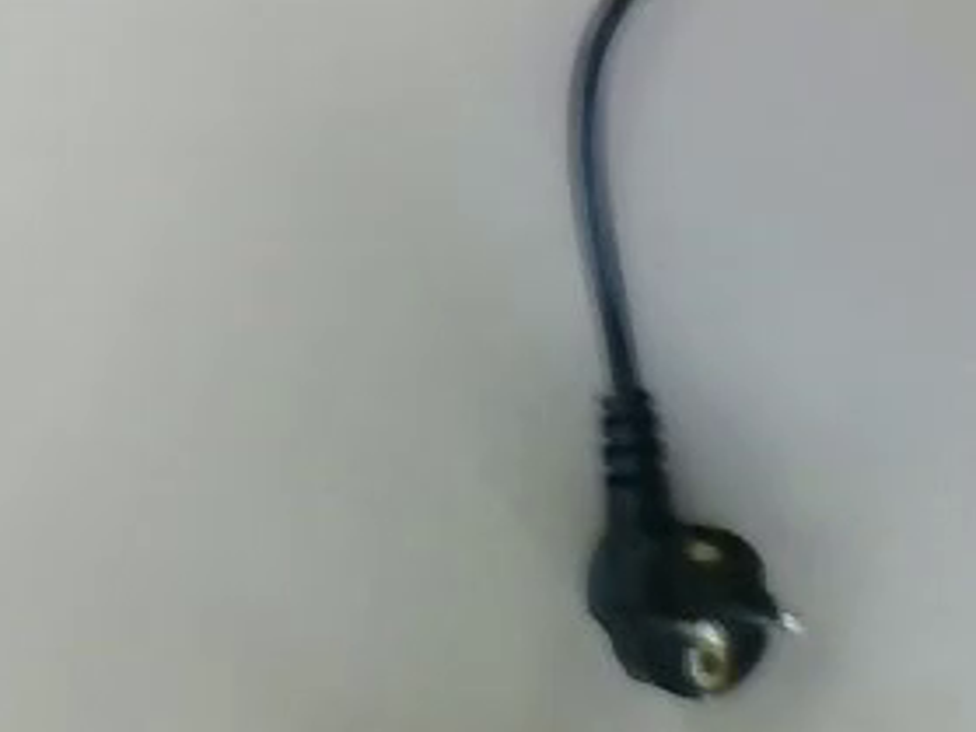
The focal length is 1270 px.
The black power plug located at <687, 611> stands 3.9 centimeters high.
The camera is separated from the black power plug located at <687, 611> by 25.8 centimeters.
